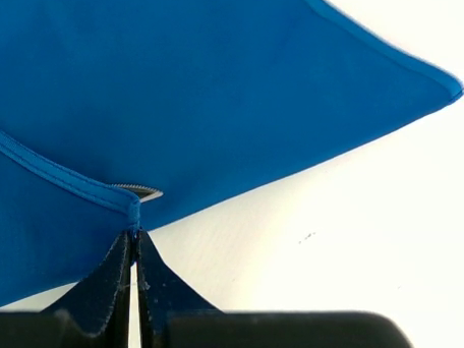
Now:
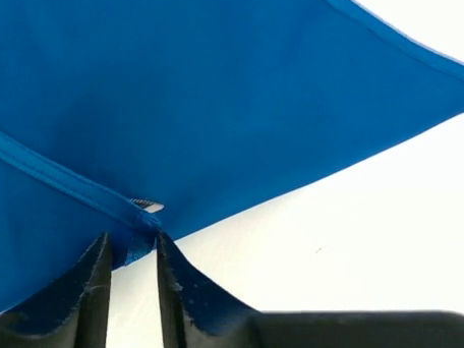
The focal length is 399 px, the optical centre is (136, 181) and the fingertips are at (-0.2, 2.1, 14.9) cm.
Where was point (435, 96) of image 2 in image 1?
[413, 95]
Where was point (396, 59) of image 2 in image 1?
[377, 61]
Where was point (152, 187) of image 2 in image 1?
[150, 176]
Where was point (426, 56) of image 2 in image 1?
[402, 58]
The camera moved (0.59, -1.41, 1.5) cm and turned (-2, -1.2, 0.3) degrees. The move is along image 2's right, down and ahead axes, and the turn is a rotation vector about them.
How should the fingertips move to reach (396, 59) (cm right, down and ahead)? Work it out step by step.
Same point in image 1: (377, 61)
Lens distortion: small
Without the rotation = (377, 61) rotated by (2, 1.2, -0.3) degrees = (391, 43)
Disparity in y = 43 - 59 = -16 px
Pixels from centre = 43 - 181 = -138 px
Depth = (focal length * move down - pixels from centre * move ahead) / disparity = (399 * (-1.41) - (-138) * 1.5) / (-16) = (-562.59 - (-207)) / (-16) = -355.59 / (-16) = 22.2 cm
Right of the camera ≈ 14.7 cm
Down from the camera ≈ -6.9 cm
From the fingertips = (right, down, depth) - fingertips = (14.7, -6.9, 22.2) - (-0.2, 2.1, 14.9) = (14.9, -9.0, 7.3) cm
Is that point where the fingertips would close? no
